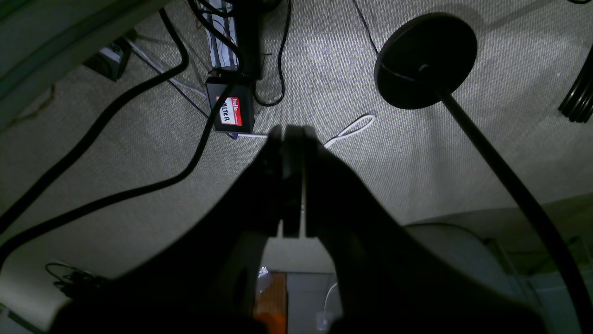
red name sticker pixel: 230,112
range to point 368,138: 75.8 cm.
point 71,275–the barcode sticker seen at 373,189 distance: Not visible.
